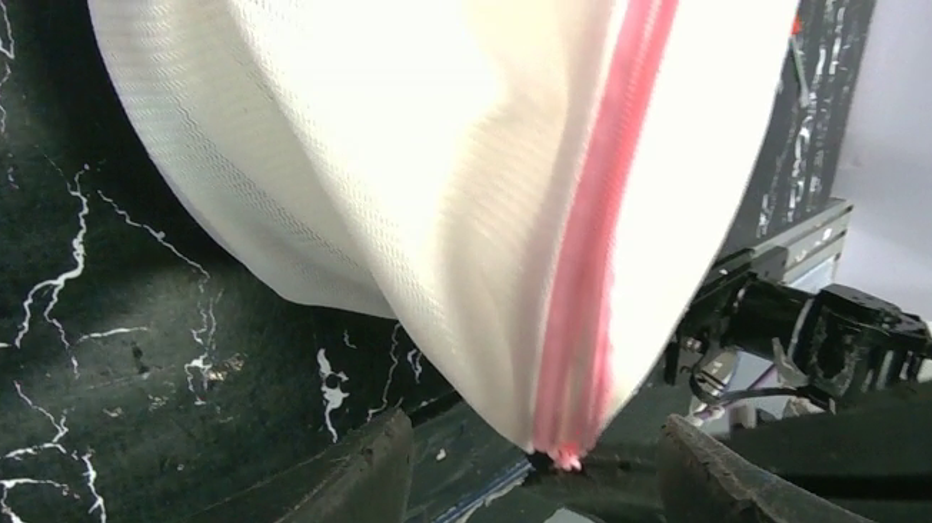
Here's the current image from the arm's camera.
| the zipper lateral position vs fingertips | Right: 1.0 cm |
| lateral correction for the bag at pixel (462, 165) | Left |
